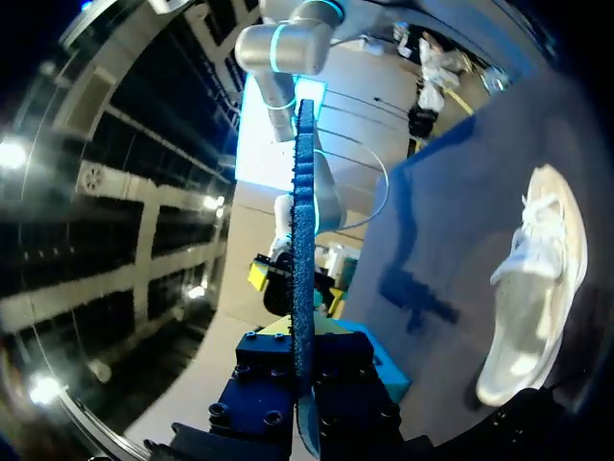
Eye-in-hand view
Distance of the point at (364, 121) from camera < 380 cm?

Yes

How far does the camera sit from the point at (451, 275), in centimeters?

It's 33.6 cm away.

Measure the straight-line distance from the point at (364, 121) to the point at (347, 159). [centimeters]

Just about 50.9 cm.

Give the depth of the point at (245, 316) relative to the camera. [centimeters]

Roughly 258.4 cm from the viewpoint.

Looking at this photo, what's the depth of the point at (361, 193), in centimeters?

I'd estimate 215.3 cm.

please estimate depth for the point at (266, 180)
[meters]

Around 1.820 m.

